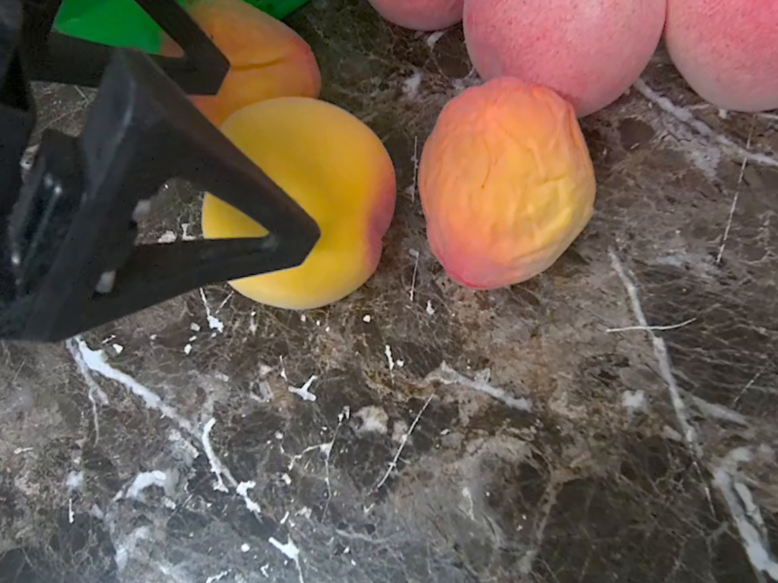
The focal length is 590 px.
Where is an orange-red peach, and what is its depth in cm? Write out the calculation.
Location: (505, 177)
Endpoints: (423, 207), (588, 155)
Span in the image = √((588 - 423)² + (207 - 155)²) = 173 px
Real span ≈ 6.3 cm
Distance = focal length × real span / span in the image = 590 × 6.3 / 173 = 21.5 cm
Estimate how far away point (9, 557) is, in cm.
27.0
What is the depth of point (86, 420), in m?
0.28
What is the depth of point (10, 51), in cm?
11.4
